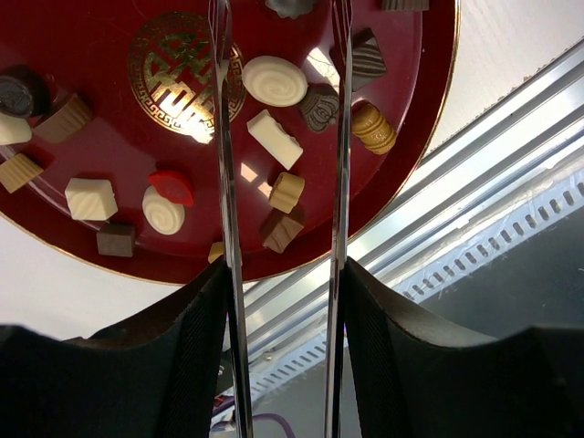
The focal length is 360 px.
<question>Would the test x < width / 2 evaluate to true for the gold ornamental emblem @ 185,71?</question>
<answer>Yes.</answer>
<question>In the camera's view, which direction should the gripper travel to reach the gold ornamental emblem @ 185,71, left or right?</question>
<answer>Left.</answer>
